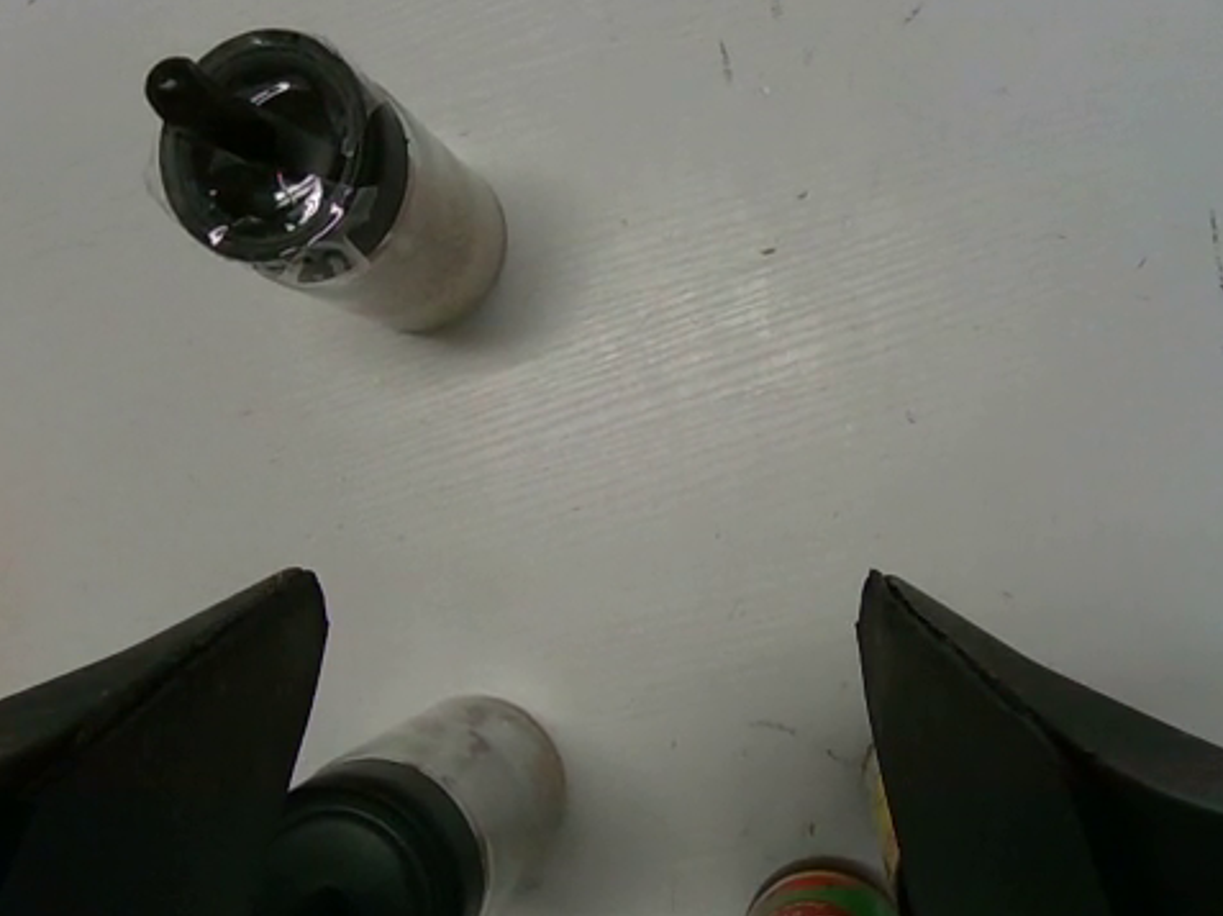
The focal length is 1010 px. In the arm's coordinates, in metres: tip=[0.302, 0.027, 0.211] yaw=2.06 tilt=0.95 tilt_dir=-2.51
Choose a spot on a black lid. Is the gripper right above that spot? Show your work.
Black lid: pixel (370, 886)
Where the gripper would land: (727, 563)
Gap right in the picture ≈ -0.077 m
Gap up in the picture ≈ -0.078 m
Picture right, in the arm's axes = (cos(yaw), sin(yaw)) = (cos(2.06), sin(2.06)) = (-0.470, 0.883)
Picture up, in the arm's axes = (-sin(yaw), cos(yaw)) = (-0.883, -0.470)
Move = gap right · picture right + gap up · picture up = -0.077 · (-0.470, 0.883) + (-0.078) · (-0.883, -0.470) = (0.105, -0.031) m
Target = tip + move = (0.302, 0.027) + (0.105, -0.031) = (0.407, -0.004) m
Length of the move = √(0.105² + (-0.031)²) = 0.109 m
Lined up (within 0.02 m)? 0.109 ≥ 0.02, so no
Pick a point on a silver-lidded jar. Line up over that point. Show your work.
Silver-lidded jar: pixel (298, 168)
Where the gripper would land: (727, 563)
Gap right in the picture ≈ -0.098 m
Gap up in the picture ≈ 0.102 m
Picture right, in the arm's axes = (cos(yaw), sin(yaw)) = (cos(2.06), sin(2.06)) = (-0.470, 0.883)
Picture up, in the arm's axes = (-sin(yaw), cos(yaw)) = (-0.883, -0.470)
Move = gap right · picture right + gap up · picture up = -0.098 · (-0.470, 0.883) + 0.102 · (-0.883, -0.470) = (-0.044, -0.134) m
Target = tip + move = (0.302, 0.027) + (-0.044, -0.134) = (0.258, -0.107) m
Length of the move = √((-0.044)² + (-0.134)²) = 0.141 m
Lined up before moving (within 0.02 m)? 0.141 ≥ 0.02, so no
